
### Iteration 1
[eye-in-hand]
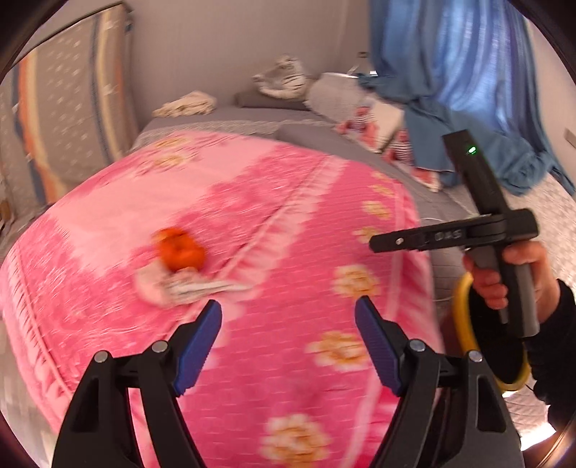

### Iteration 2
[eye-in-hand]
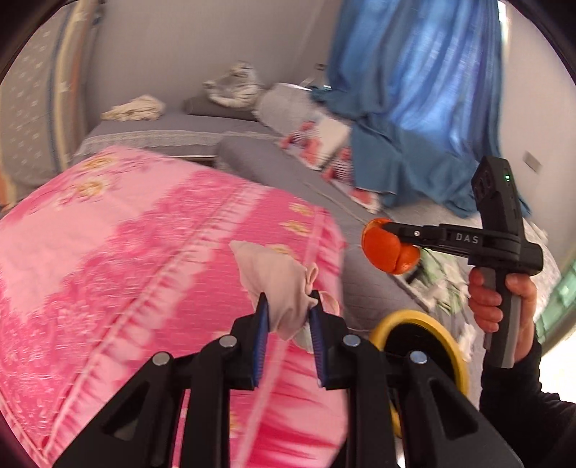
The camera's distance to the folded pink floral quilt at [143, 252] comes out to 28 centimetres.
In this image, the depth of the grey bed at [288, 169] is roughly 108 centimetres.
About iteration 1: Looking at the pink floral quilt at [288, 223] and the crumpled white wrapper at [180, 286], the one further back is the pink floral quilt.
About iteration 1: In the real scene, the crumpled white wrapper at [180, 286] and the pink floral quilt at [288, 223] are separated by 17 centimetres, point to point.
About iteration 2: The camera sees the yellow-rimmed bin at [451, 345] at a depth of 35 centimetres.
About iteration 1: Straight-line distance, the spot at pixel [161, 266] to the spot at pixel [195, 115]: 167 centimetres.
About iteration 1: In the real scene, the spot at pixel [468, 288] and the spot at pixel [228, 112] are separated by 182 centimetres, point to point.
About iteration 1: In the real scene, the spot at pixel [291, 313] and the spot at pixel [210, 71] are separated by 233 centimetres, point to point.
